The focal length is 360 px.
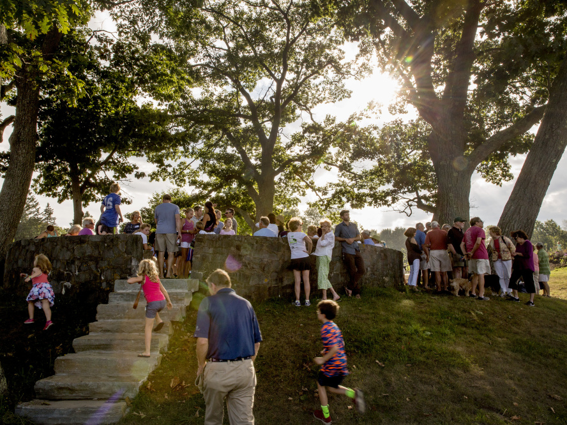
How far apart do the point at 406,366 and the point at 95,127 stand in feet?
41.2

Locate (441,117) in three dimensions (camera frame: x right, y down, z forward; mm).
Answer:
(5574, -3347, 12814)

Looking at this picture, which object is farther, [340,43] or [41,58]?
[340,43]

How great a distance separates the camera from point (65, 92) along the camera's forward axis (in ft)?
25.9

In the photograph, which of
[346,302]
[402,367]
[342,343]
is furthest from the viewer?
[346,302]

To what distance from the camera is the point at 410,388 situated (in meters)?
5.35

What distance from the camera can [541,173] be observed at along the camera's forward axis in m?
11.2

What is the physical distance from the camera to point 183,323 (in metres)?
6.72

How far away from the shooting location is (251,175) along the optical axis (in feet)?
65.3

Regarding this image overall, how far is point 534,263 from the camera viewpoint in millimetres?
10101

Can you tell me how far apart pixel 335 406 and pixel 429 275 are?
7079mm

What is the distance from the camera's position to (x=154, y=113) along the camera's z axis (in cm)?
1339

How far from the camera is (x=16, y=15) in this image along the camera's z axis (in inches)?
183

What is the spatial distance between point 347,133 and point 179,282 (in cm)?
1566

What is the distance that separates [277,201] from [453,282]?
16.4 metres

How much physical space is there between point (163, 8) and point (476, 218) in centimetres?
1330

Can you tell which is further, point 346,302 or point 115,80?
point 115,80

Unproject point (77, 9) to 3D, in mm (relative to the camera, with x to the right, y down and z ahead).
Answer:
(-2855, -2809, 4953)

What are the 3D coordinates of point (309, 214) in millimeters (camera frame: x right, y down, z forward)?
(4452, 390, 62451)

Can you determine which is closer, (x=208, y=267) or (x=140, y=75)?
(x=208, y=267)

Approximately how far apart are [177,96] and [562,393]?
1518 cm

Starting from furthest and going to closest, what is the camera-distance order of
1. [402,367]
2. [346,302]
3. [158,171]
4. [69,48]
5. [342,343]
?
1. [158,171]
2. [69,48]
3. [346,302]
4. [402,367]
5. [342,343]

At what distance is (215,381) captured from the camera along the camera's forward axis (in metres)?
3.34
